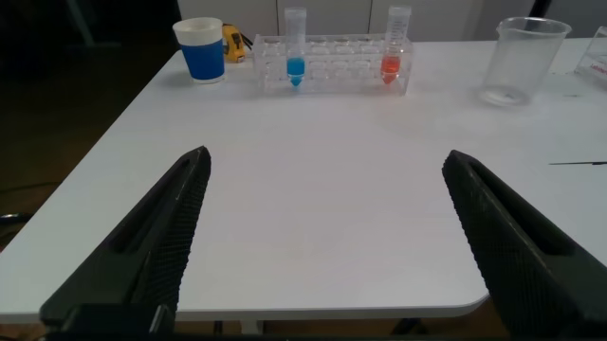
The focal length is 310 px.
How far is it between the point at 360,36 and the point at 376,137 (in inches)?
7.94

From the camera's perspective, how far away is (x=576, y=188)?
1.043ft

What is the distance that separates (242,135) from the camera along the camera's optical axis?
1.330 feet

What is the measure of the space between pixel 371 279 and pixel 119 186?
27.9 centimetres

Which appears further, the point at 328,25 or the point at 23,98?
the point at 23,98

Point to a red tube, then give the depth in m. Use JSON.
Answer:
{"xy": [396, 44], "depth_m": 0.446}

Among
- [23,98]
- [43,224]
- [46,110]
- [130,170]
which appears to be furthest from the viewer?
[23,98]

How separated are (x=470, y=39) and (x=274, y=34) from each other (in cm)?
78.6

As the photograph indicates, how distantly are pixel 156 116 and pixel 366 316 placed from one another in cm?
39.2

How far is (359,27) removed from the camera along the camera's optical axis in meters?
1.327

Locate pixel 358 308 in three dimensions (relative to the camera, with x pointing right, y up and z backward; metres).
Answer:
(0.044, -0.103, -0.226)

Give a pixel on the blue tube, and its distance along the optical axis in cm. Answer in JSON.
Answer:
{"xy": [295, 49], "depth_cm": 45.8}

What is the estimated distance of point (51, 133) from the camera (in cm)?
183.5

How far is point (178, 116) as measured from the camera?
0.450 metres

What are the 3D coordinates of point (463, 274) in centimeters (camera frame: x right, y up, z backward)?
(13.3, -8.5, -24.6)

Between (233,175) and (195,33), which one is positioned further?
(195,33)

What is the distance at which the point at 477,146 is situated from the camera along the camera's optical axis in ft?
1.230

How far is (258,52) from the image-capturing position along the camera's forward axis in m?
0.465

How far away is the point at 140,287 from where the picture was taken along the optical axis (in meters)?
0.068
